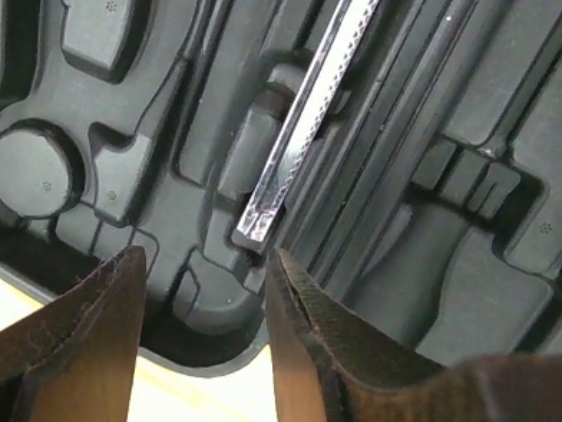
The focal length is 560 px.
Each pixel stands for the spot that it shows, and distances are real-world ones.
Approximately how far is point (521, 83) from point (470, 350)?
0.300ft

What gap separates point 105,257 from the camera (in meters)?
0.219

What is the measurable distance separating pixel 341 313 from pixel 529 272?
101 mm

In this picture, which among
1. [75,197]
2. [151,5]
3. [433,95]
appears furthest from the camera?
[75,197]

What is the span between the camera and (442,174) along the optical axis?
190 millimetres

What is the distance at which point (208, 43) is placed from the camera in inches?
7.27

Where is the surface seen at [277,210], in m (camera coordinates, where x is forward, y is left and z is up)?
(0.182, 0.001, 0.000)

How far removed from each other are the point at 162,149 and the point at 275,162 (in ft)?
0.143

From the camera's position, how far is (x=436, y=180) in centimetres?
19.1

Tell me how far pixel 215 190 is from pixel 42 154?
0.220 feet

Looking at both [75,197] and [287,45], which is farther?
[75,197]

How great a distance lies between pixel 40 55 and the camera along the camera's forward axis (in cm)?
19.3

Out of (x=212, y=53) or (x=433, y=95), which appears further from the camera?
(x=212, y=53)

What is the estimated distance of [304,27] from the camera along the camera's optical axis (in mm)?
179

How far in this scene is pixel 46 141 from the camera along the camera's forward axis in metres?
0.194

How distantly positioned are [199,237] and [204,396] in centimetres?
8.1

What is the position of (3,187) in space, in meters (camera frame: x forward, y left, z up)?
(0.202, 0.105, 0.009)

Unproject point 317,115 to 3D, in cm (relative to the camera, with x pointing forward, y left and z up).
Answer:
(17.0, -1.1, 2.9)

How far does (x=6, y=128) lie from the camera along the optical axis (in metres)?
0.203

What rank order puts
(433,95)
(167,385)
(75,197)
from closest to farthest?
1. (433,95)
2. (75,197)
3. (167,385)

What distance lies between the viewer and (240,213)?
187 millimetres

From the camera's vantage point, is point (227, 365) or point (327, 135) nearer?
point (327, 135)

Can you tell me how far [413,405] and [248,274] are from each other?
0.148m
